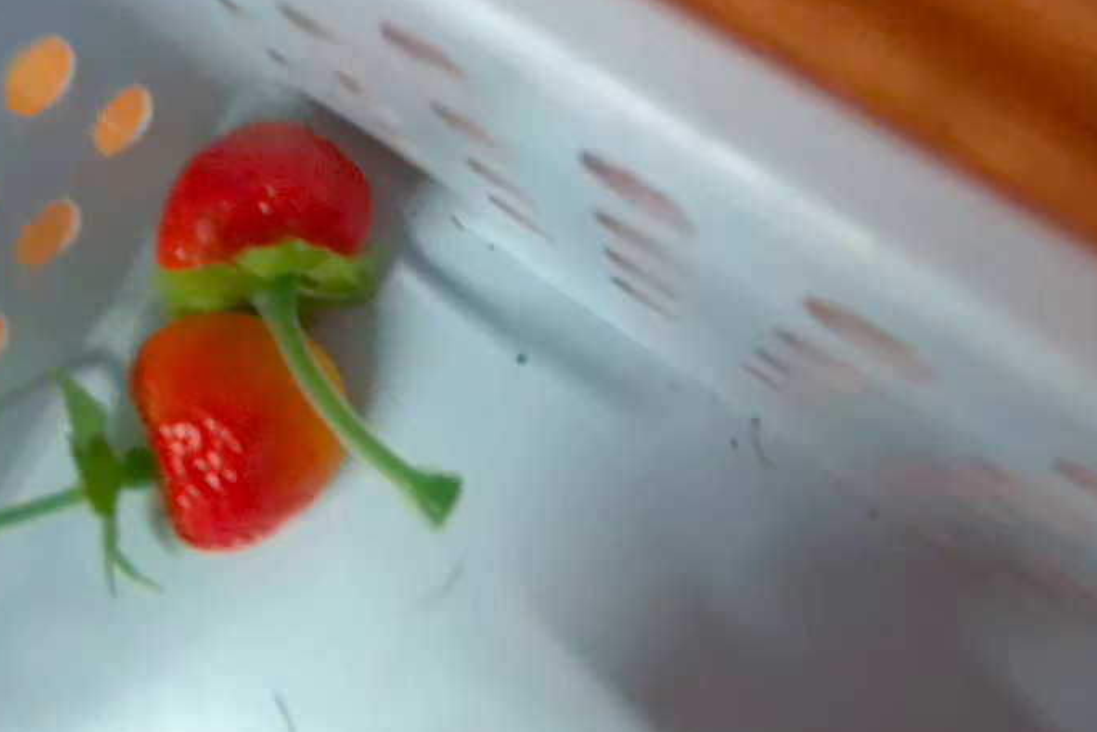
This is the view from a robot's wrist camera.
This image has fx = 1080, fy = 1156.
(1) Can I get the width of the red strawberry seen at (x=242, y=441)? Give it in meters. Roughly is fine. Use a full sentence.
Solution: The real width of the red strawberry seen at (x=242, y=441) is roughly 0.02 meters.
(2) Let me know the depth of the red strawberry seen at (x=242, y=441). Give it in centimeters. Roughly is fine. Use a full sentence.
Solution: The distance from the camera to the red strawberry seen at (x=242, y=441) is 12 centimeters.
